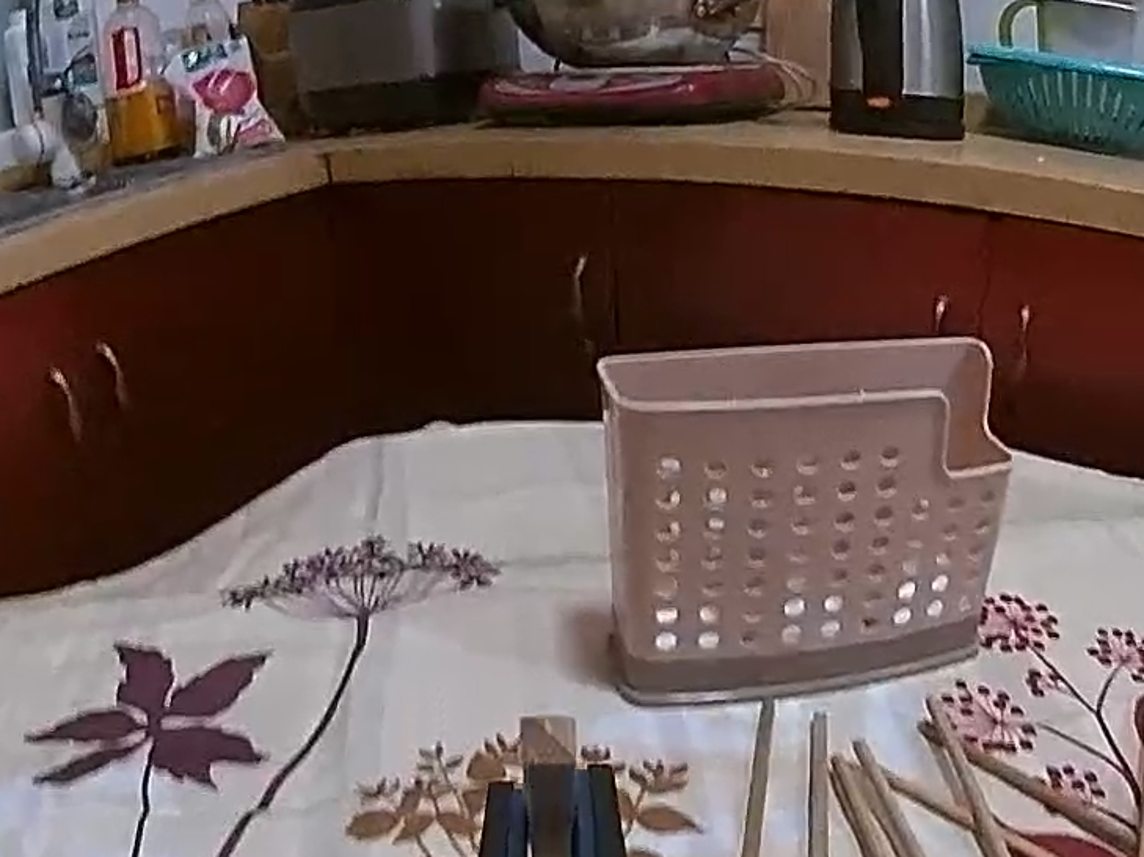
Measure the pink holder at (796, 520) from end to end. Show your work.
True size ≈ 15.7 cm
Endpoints: (800, 346), (819, 688)
Apparent size = √((819 - 800)² + (688 - 346)²) = 343 px
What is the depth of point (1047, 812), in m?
0.35
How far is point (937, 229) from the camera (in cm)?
74.1
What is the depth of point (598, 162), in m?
0.86
